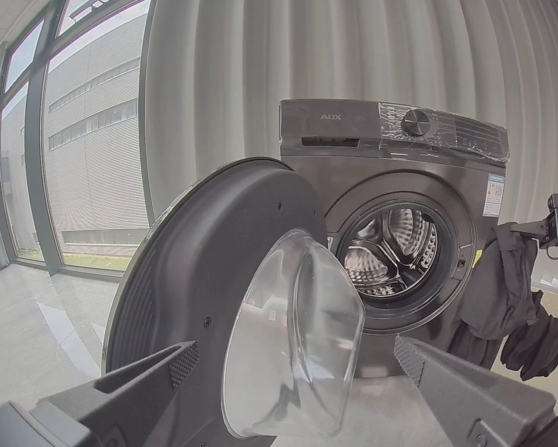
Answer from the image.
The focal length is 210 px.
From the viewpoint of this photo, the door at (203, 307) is 12.4 centimeters away.
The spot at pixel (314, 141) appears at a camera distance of 41.8 centimeters.
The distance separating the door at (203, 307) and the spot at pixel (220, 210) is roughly 6.5 centimeters.
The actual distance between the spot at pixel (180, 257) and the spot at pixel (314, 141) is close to 37.9 centimeters.
